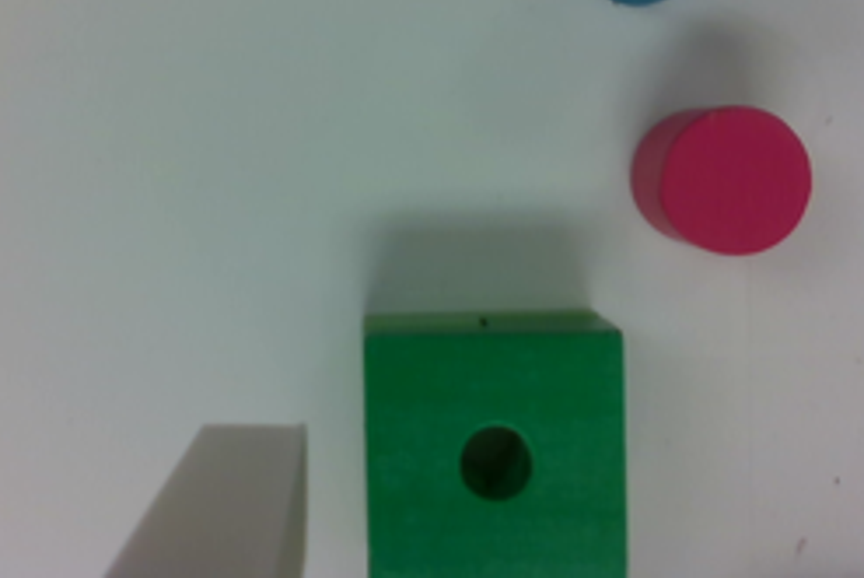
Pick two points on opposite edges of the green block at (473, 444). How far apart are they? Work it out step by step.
True span ≈ 5.9 cm
Opposite edges: (369, 444), (624, 444)
Span in pixels = 624 - 369 = 255 px
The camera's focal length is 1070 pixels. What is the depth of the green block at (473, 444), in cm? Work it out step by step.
Depth = focal length × true span / span in pixels = 1070 × 5.9 / 255 = 24.8 cm
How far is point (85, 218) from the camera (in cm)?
27.5
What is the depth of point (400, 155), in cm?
27.6
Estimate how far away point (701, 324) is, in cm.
27.8
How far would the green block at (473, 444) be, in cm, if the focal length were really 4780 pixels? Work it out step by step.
Depth = focal length × true span / span in pixels = 4780 × 5.9 / 255 = 110.6 cm
